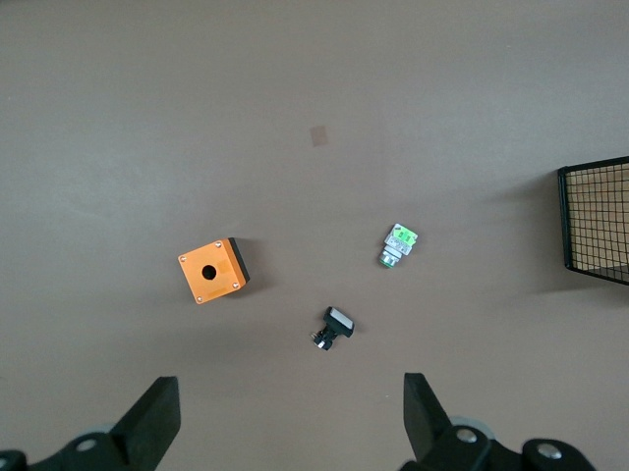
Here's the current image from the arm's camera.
Where is the orange-faced box at x=214, y=270 left-right relative to the gripper fingers, and how far in m? left by 0.141 meters
Teleop check — nudging the hand 0.2 meters forward, would it still be short of the orange-faced box at x=214, y=270? yes
